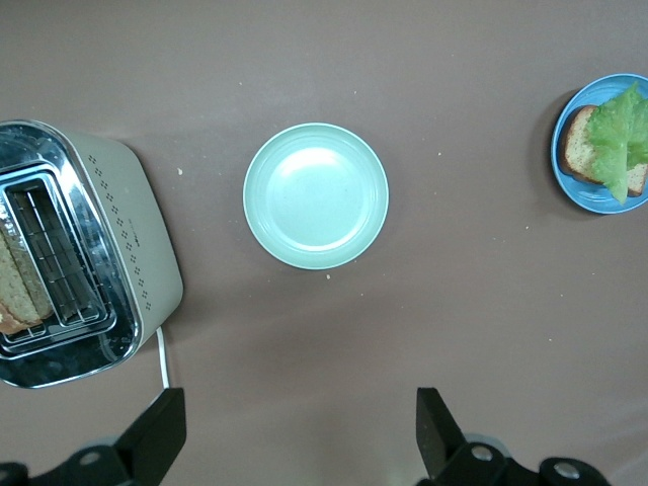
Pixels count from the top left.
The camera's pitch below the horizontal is 80°.
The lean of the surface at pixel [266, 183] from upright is 75°.
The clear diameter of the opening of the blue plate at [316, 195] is 7.2 inches.
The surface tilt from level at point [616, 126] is 35°.
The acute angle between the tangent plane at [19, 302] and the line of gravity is 2°.
